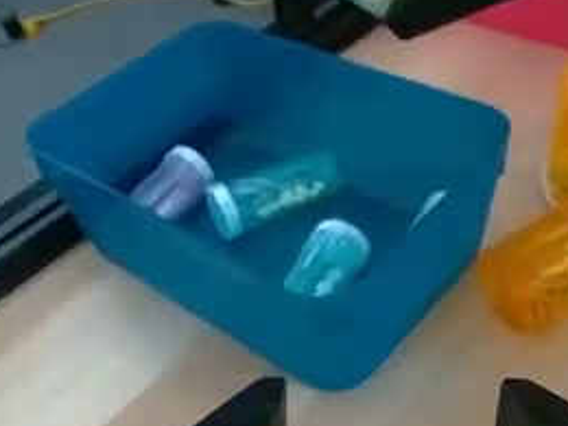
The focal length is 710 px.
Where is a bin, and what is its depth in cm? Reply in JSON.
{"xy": [372, 326], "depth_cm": 26.3}
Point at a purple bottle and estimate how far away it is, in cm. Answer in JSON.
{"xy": [167, 178], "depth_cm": 35.5}
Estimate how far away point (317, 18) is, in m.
0.47
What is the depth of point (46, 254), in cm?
35.6
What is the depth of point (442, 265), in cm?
29.4
